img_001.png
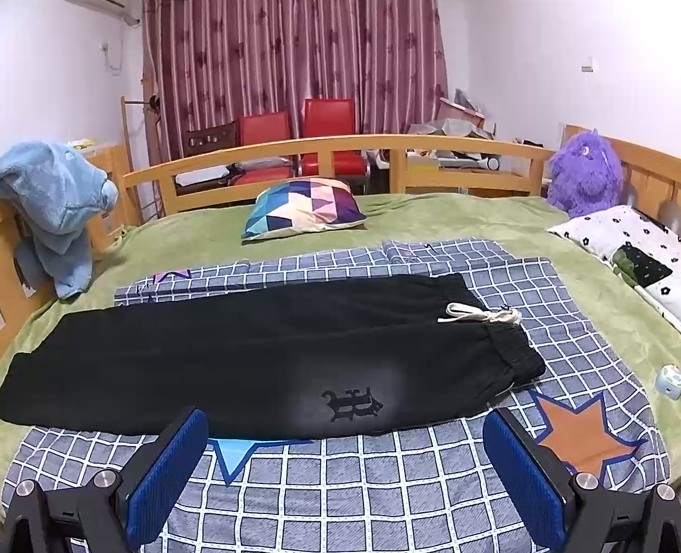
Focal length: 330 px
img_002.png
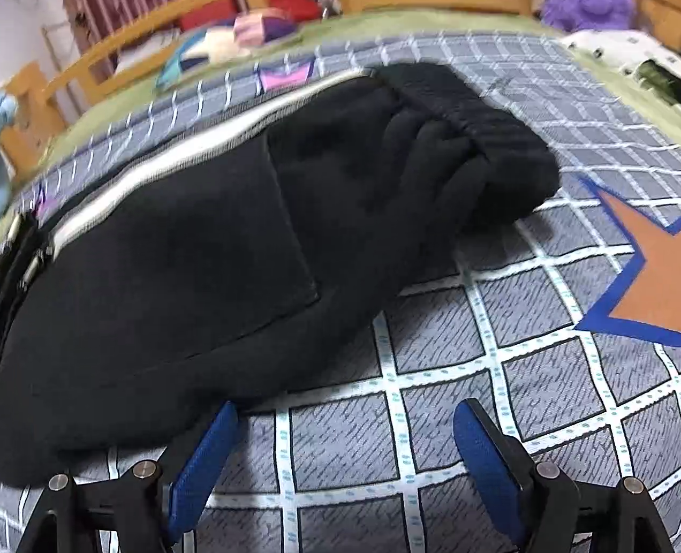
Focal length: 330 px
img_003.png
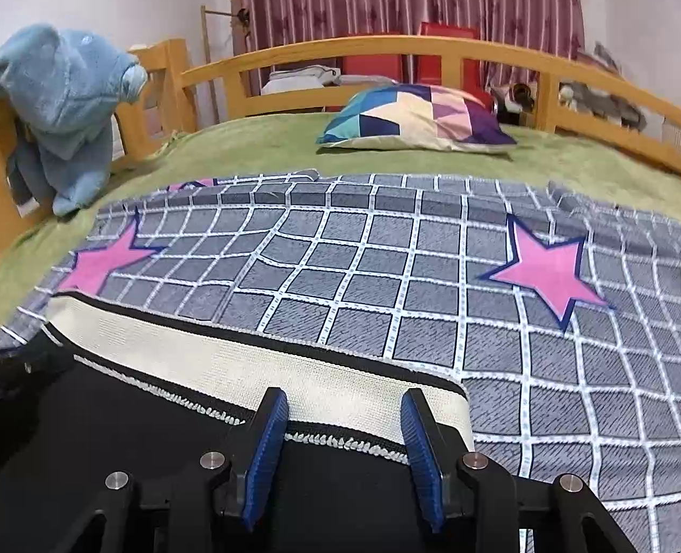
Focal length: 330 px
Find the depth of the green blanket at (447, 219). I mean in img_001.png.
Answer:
105.8 centimetres
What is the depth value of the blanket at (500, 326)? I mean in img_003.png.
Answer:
20.0 centimetres
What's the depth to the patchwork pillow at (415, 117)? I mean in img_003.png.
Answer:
55.9 centimetres
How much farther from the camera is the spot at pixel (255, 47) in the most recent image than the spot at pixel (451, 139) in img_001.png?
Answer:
75.1 centimetres
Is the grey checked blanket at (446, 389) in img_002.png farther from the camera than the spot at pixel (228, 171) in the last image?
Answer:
No
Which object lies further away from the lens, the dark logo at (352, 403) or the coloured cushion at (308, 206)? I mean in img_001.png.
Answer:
The coloured cushion
